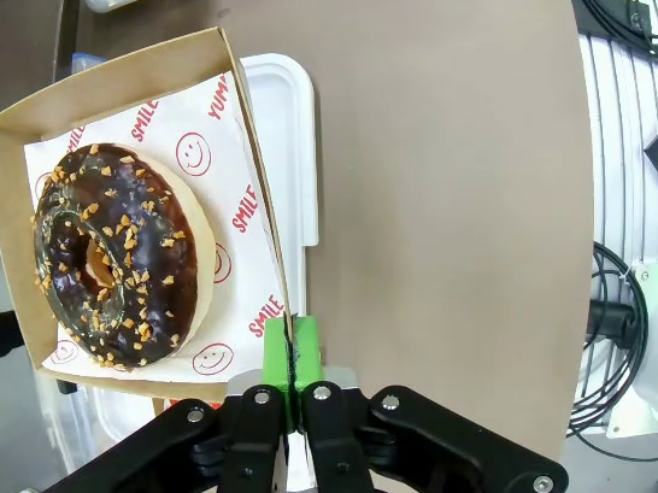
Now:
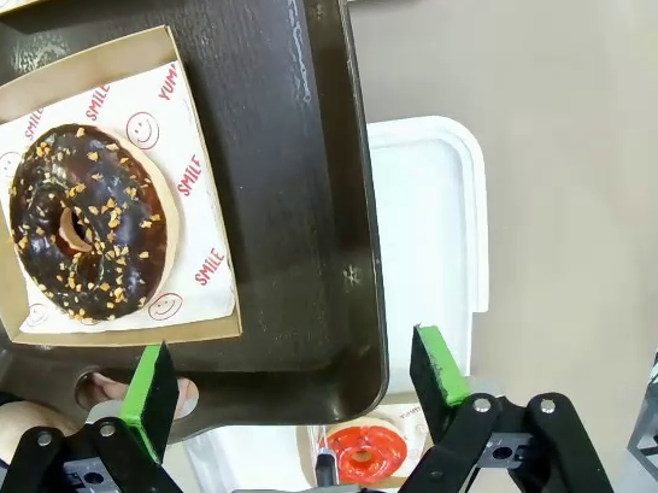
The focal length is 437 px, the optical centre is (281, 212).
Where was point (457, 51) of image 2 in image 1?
[310, 4]
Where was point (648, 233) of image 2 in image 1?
[545, 192]
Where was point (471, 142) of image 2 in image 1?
[299, 72]
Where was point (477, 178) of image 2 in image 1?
[304, 105]
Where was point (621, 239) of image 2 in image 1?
[502, 193]
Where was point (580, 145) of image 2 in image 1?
[437, 83]
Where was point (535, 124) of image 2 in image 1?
[383, 63]
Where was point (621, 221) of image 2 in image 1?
[500, 171]
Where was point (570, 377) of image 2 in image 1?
[445, 365]
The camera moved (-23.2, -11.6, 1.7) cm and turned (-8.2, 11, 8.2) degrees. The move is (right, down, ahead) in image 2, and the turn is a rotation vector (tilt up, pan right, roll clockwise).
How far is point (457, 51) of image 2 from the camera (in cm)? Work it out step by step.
In image 1: (310, 4)
Lens distortion: too large to triangulate
Depth: about 34.3 cm
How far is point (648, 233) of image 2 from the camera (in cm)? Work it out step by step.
In image 1: (545, 192)
Lens distortion: too large to triangulate
Depth: about 34.1 cm
